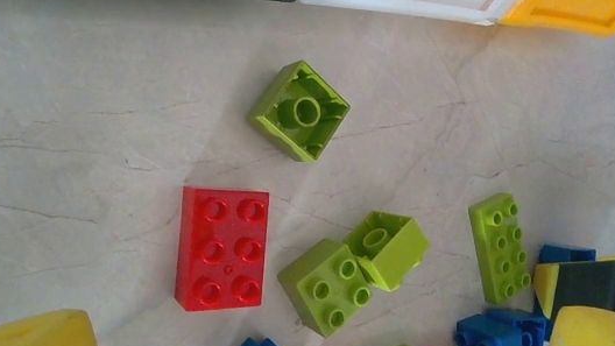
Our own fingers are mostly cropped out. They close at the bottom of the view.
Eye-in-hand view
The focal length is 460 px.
What side-to-side motion aligns the claw with the squarish blue brick seen at <532, 326>?
A) left: 5.2 inches B) right: 5.2 inches
Answer: B
After going 2 inches forward, am I still short of the lime brick seen at <326, 287>?
A) No B) Yes
Answer: B
What's the distance to the squarish blue brick seen at <532, 326> from the camera position?
A) 5.6 inches B) 15.4 inches C) 7.8 inches D) 10.9 inches
Answer: D
